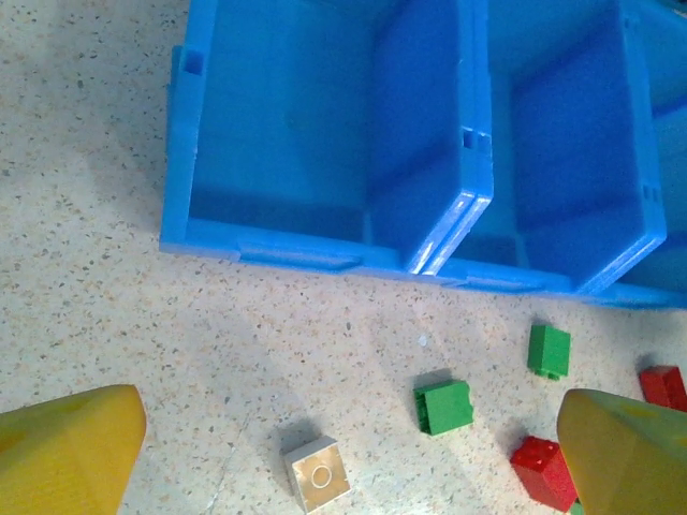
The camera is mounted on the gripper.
Prompt: Do you know how wide the green lego at column 444, row 408 is?
Response: 4.0 cm.

Prompt: Edge to edge, how wide is the green brick at column 550, row 343?
Response: 3.5 cm.

Prompt: depth of the green lego at column 444, row 408
Response: 30.3 cm.

Prompt: Depth to the green brick at column 550, row 343, please.
Response: 35.5 cm.

